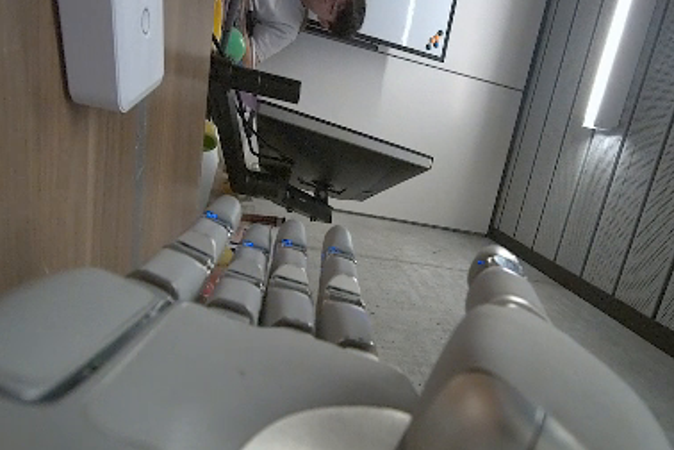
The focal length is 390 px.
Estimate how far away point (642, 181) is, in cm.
158.2
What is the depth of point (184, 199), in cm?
49.6
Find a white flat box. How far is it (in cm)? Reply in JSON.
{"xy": [109, 2], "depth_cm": 19.2}
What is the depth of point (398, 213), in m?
2.400
